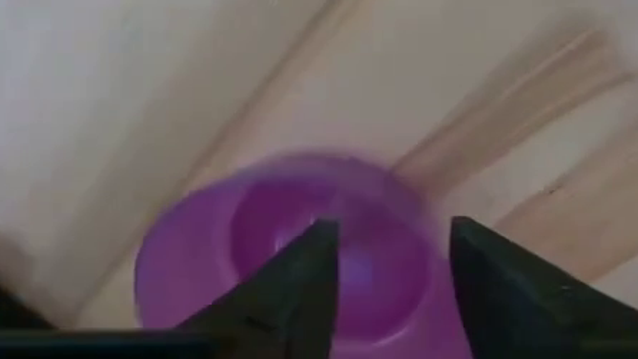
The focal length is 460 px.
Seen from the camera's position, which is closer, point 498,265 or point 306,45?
point 498,265

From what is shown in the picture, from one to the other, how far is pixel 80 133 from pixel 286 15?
10.7 cm

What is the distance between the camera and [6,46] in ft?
0.636

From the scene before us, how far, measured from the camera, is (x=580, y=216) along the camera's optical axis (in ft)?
0.542

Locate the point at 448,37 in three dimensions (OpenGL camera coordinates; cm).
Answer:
(4.3, 4.7, -14.9)

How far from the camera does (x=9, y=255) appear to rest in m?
0.248

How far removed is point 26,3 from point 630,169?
9.17 inches

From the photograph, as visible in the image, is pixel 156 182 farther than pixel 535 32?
Yes

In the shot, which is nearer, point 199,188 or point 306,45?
point 306,45

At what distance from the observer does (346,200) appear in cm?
18.1

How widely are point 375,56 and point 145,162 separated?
4.29 inches

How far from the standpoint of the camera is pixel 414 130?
0.167 meters

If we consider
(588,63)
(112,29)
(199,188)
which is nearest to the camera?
(588,63)

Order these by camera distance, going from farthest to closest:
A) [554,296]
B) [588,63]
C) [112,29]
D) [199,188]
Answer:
[199,188] → [112,29] → [588,63] → [554,296]

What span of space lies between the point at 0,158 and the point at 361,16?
0.179m

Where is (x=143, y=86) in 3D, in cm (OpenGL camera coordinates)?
(-6.9, 3.7, -18.6)

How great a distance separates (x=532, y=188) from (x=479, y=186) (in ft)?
0.062

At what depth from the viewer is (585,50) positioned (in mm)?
141

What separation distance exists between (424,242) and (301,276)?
11.5 centimetres

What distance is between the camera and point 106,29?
0.589 feet

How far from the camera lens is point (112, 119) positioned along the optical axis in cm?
19.7

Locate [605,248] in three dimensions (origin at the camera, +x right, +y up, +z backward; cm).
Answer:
(10.8, -2.6, -16.8)

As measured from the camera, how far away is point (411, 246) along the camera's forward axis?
7.18 inches
